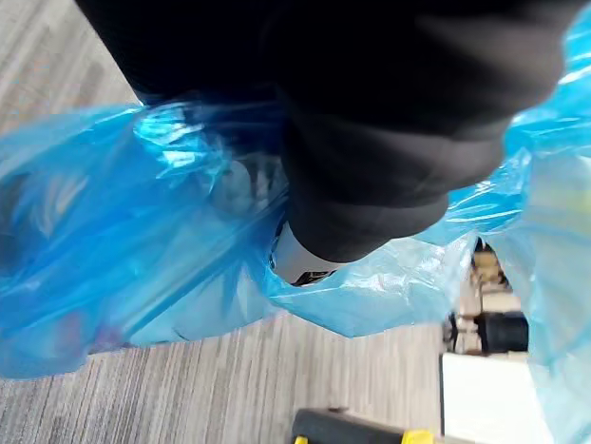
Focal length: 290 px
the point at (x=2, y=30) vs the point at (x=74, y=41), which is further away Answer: the point at (x=74, y=41)
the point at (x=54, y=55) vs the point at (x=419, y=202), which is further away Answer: the point at (x=54, y=55)
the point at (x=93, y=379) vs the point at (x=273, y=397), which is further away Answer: the point at (x=273, y=397)
